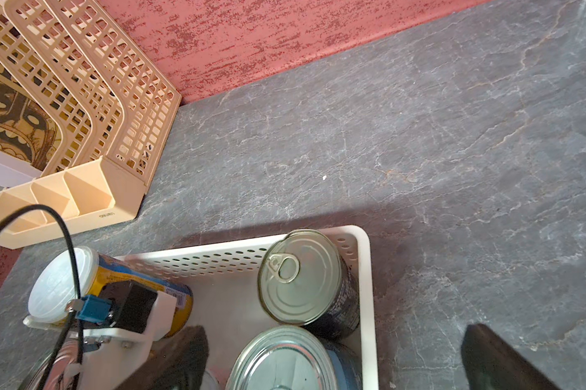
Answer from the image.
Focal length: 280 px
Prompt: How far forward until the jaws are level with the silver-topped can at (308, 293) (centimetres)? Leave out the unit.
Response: 9.8

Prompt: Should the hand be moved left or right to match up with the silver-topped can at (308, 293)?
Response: left

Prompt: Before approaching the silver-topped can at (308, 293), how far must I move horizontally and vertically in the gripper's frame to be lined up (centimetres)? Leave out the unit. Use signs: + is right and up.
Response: [-1.8, -8.2]

